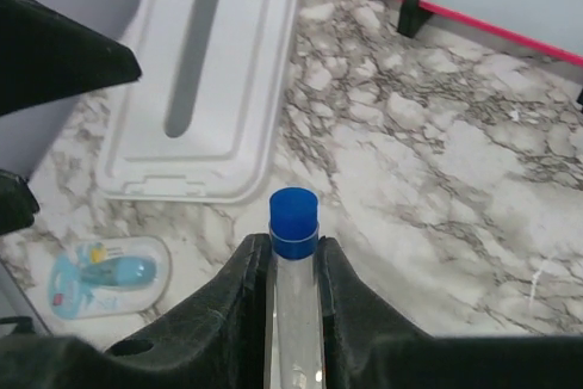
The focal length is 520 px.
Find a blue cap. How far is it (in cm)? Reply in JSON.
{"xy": [291, 202], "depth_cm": 13.3}
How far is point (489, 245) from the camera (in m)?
0.351
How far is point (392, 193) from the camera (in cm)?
39.5
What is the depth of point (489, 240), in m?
0.352
